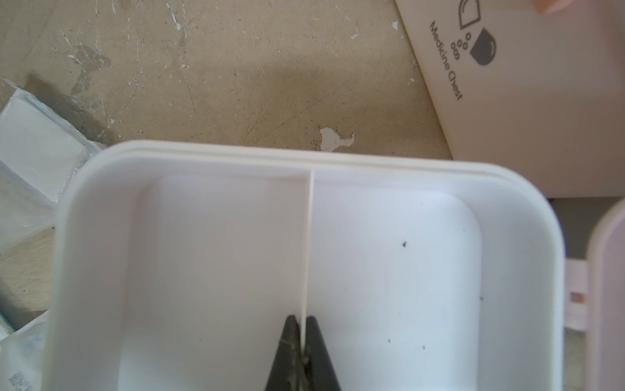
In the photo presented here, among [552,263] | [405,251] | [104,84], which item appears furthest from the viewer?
[104,84]

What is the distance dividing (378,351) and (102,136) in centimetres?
25.6

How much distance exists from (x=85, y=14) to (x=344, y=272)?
30.0cm

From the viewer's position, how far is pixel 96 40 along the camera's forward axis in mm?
203

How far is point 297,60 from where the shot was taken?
210 millimetres

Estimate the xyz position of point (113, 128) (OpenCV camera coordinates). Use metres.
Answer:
(-0.174, -0.055, 0.200)

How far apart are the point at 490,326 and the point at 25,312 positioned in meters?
0.328

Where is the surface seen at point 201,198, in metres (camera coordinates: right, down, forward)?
(-0.045, 0.001, 0.095)

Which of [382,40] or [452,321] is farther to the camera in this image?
[382,40]

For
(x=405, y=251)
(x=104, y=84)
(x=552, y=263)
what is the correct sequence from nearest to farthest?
(x=552, y=263)
(x=405, y=251)
(x=104, y=84)

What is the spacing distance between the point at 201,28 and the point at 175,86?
0.054 m

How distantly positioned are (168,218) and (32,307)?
0.716ft

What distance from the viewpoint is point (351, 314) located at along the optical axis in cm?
9.9

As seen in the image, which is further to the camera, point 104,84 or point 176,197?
point 104,84

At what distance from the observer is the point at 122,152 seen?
71 mm

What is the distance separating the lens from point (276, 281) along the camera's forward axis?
3.85 inches

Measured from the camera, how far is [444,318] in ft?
0.332

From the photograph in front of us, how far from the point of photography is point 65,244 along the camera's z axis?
0.231ft

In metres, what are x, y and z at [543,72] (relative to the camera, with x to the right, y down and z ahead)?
(0.109, -0.055, 0.119)

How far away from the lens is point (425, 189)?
99 mm

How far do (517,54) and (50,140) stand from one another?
0.328 metres

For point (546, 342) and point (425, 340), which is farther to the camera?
point (425, 340)

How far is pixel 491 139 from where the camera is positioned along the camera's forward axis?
0.539ft
